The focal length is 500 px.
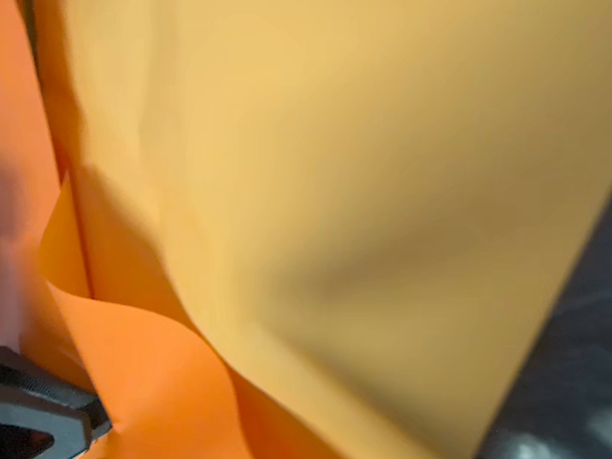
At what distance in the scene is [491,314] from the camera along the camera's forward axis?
0.11m

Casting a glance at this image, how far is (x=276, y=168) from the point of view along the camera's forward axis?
0.12m

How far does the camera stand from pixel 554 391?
104mm

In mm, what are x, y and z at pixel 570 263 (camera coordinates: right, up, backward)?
(51, -6, -99)

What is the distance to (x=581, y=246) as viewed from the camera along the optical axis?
9.7 centimetres

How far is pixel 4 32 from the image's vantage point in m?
0.21

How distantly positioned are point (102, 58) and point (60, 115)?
0.158ft

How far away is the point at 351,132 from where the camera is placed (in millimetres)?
109

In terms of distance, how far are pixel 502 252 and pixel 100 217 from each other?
0.559 feet

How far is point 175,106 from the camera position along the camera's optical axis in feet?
0.47

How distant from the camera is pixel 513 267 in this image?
0.11m

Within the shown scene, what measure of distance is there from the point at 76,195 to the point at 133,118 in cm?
6.7

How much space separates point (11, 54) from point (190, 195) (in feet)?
0.44

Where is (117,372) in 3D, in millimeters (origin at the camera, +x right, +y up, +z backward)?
(-69, -48, -180)

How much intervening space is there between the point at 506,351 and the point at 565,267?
2.2 centimetres

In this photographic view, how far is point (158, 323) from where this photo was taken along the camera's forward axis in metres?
0.15

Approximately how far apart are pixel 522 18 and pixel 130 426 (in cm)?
17.6

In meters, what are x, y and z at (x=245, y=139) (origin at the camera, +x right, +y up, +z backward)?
(-0.015, 0.022, -0.126)
